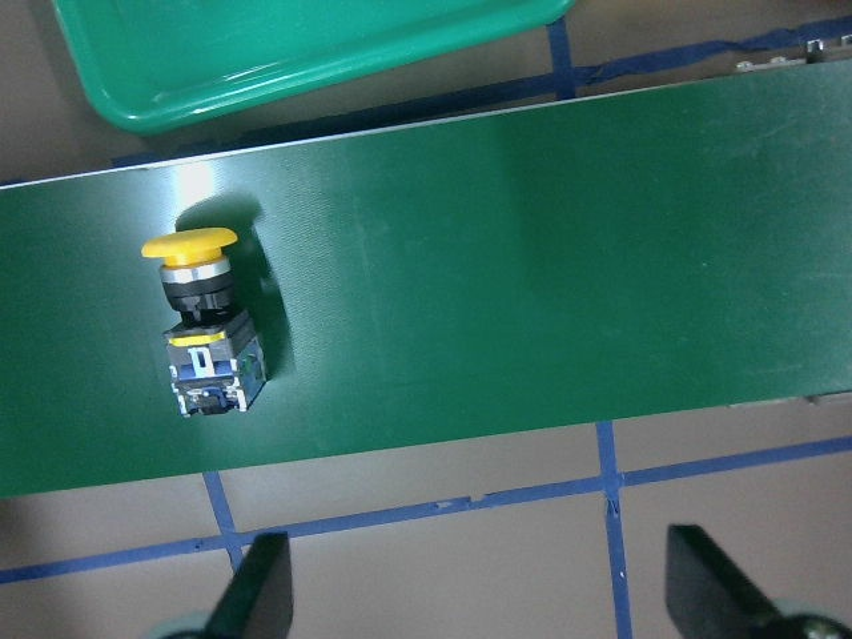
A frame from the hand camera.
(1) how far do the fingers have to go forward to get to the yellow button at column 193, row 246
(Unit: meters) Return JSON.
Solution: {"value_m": 0.104}
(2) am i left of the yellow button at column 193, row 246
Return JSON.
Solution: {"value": false}
